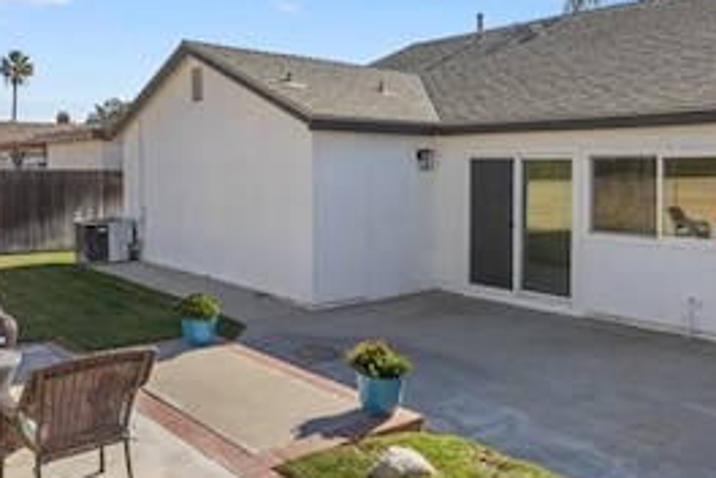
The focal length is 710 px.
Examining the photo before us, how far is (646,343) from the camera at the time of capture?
31.7 ft

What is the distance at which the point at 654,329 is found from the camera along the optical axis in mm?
10314

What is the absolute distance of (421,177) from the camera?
1282 cm

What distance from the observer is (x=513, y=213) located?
38.9 feet

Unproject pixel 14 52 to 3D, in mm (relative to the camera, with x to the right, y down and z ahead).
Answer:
(-31233, -16973, 61216)

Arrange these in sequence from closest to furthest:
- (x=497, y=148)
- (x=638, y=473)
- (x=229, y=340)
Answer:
(x=638, y=473)
(x=229, y=340)
(x=497, y=148)

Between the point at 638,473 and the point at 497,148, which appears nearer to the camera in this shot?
the point at 638,473

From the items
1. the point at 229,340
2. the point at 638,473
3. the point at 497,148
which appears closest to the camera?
the point at 638,473

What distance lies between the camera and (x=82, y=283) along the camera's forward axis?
42.7 feet

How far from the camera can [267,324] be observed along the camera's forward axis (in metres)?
10.3

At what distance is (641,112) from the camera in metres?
9.82

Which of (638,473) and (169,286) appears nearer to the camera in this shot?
(638,473)

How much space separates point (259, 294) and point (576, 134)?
5.79 meters

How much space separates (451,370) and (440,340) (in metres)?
1.28

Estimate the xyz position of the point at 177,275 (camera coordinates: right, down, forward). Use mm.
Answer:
(-3663, 678, 14163)

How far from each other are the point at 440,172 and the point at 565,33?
4.61 meters

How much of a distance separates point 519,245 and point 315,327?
12.3ft

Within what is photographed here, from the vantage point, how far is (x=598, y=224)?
10832 millimetres

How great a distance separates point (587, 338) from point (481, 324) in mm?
1452

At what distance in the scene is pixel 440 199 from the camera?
509 inches

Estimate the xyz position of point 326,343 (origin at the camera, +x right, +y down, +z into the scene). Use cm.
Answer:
(-44, 131, 939)

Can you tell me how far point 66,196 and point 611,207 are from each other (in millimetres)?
13944

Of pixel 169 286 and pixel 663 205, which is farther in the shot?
pixel 169 286
